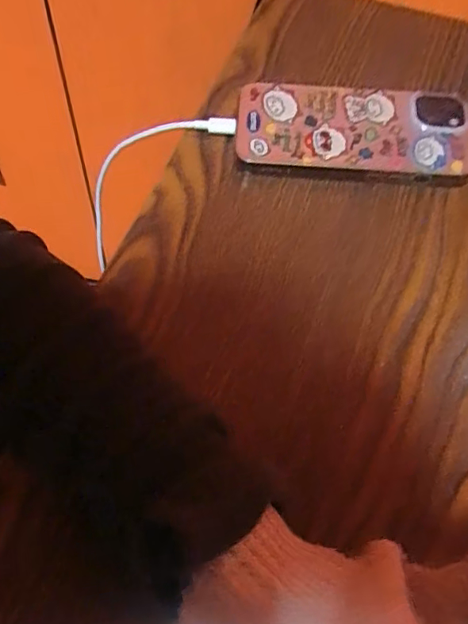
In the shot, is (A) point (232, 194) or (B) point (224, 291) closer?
(B) point (224, 291)

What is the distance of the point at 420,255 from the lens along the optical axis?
308 millimetres

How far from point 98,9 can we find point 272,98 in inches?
10.74

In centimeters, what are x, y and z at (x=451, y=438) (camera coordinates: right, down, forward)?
(10.6, 6.6, 24.6)

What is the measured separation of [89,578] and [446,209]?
11.28 inches

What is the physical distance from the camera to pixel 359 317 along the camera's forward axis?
0.28 m

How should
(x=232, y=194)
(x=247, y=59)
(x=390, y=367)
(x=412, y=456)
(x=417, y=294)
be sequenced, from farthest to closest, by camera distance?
(x=247, y=59), (x=232, y=194), (x=417, y=294), (x=390, y=367), (x=412, y=456)

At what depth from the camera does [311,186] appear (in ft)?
1.08

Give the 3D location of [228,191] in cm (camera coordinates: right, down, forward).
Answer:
(-0.6, -6.5, 32.3)

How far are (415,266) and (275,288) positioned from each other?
8.2cm

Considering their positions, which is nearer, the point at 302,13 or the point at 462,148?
the point at 462,148

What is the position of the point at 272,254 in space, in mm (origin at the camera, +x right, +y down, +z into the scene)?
(20, -26, 297)

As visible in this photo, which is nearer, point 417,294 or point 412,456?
point 412,456

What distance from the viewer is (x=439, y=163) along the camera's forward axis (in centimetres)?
33.3

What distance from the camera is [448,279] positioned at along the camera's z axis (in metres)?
0.30

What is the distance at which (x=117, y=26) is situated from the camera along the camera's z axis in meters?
0.56

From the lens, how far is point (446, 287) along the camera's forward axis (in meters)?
0.30

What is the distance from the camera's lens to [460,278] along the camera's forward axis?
30.1cm

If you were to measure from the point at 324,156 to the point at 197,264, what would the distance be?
0.10m

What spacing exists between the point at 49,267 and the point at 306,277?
0.450ft

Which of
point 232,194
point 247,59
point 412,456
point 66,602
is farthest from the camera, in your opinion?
point 247,59

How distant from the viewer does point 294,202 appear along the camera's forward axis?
0.32m

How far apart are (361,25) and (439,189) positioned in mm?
153
